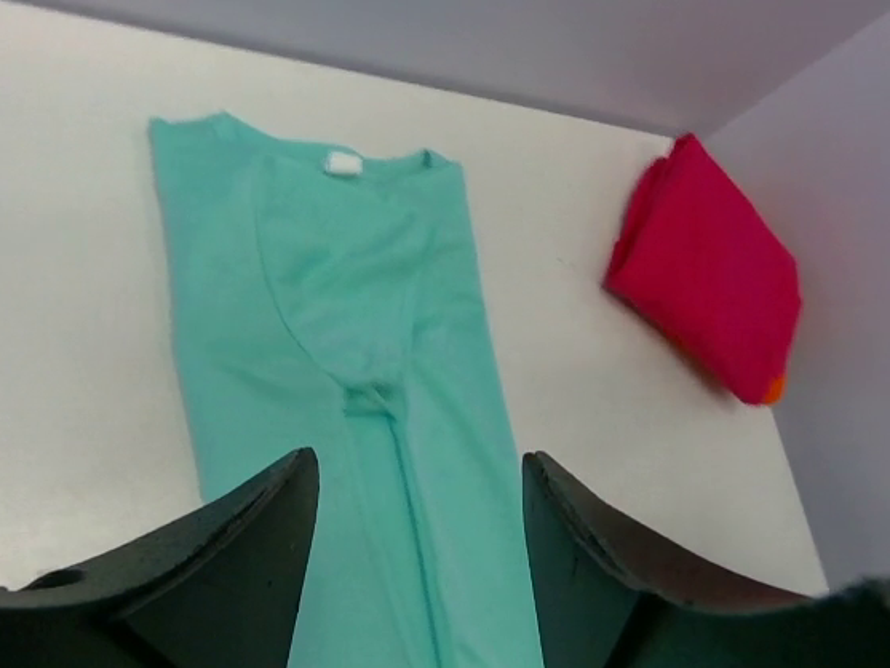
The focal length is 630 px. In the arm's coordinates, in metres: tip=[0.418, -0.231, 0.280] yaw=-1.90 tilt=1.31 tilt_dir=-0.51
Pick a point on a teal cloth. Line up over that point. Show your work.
Teal cloth: at (329, 320)
Where the gripper would land: (189, 559)
Error right in the picture ≈ 0.069 m
Error up in the picture ≈ 0.169 m
Picture right, in the arm's axes = (cos(yaw), sin(yaw)) = (cos(-1.90), sin(-1.90)) = (-0.323, -0.946)
Picture up, in the arm's axes = (-sin(yaw), cos(yaw)) = (0.946, -0.323)
Move = error right × picture right + error up × picture up = 0.069 × (-0.323, -0.946) + 0.169 × (0.946, -0.323) = (0.138, -0.120) m
Goal = tip + move = (0.418, -0.231) + (0.138, -0.120) = (0.556, -0.351) m
Distance to move = √(0.138² + (-0.120)²) = 0.183 m
Lined up to begin with (within 0.02 m)? 0.183 ≥ 0.02, so no
